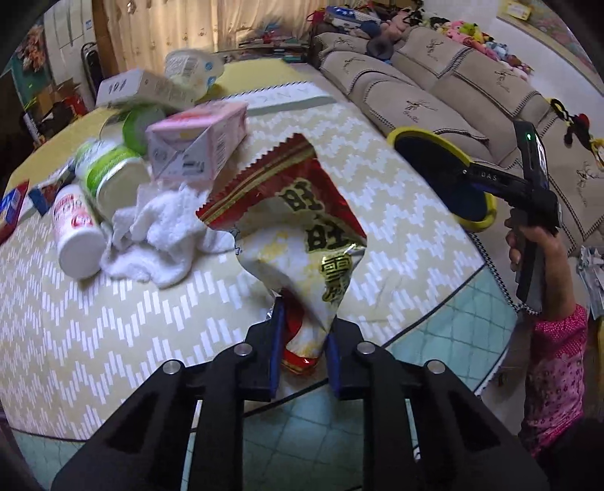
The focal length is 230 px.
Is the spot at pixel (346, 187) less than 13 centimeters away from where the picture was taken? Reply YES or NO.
NO
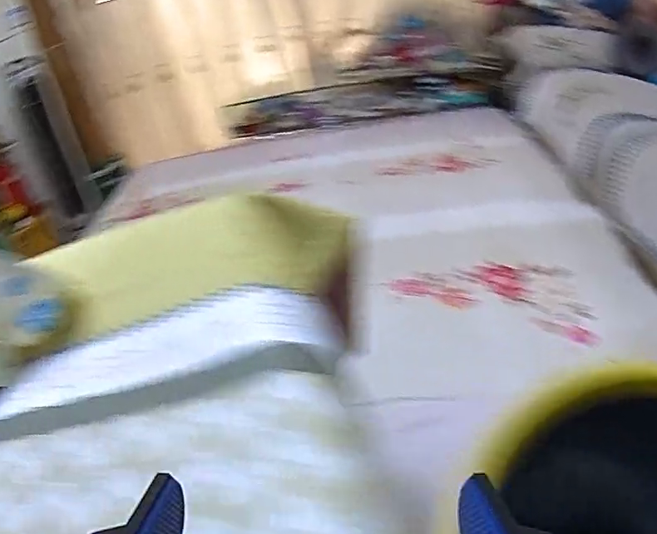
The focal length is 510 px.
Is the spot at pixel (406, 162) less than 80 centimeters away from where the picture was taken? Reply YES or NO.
NO
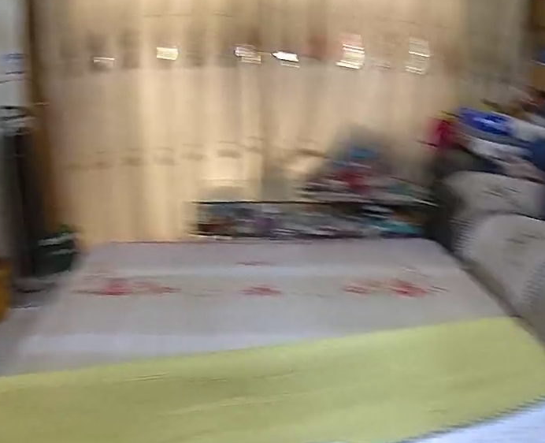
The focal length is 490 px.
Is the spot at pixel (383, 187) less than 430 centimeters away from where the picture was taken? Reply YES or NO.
YES
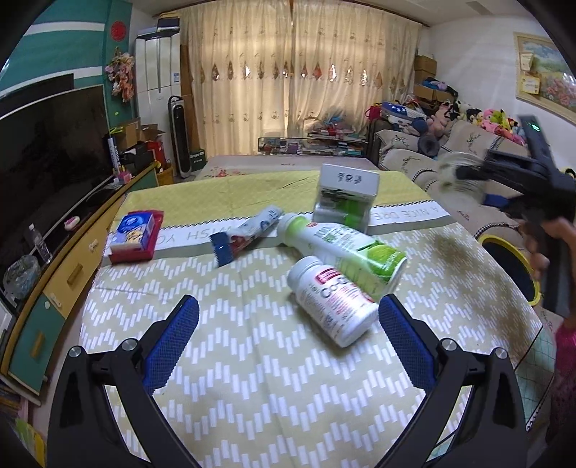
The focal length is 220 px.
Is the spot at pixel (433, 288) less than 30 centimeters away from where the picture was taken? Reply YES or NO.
YES
